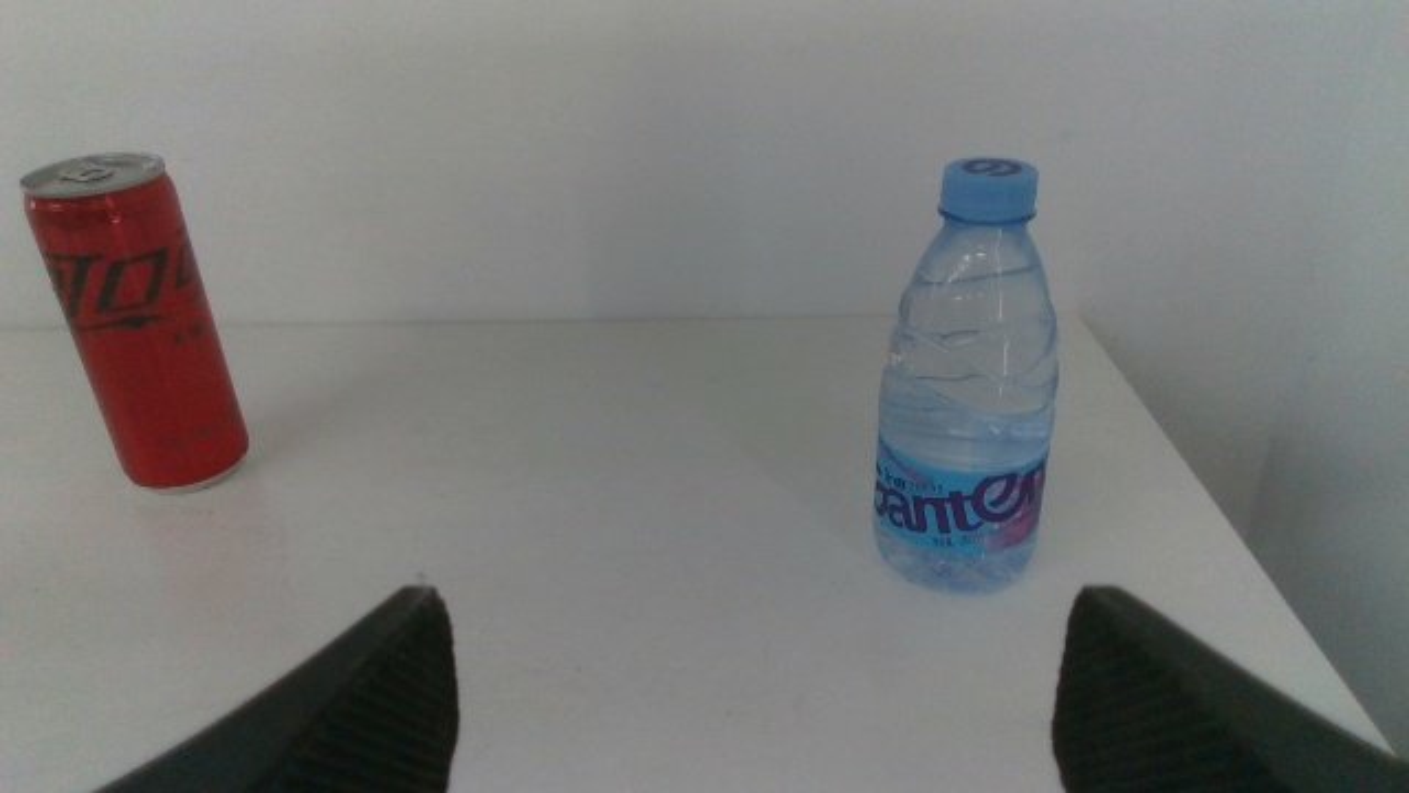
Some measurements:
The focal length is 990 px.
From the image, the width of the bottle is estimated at 6.3 cm.
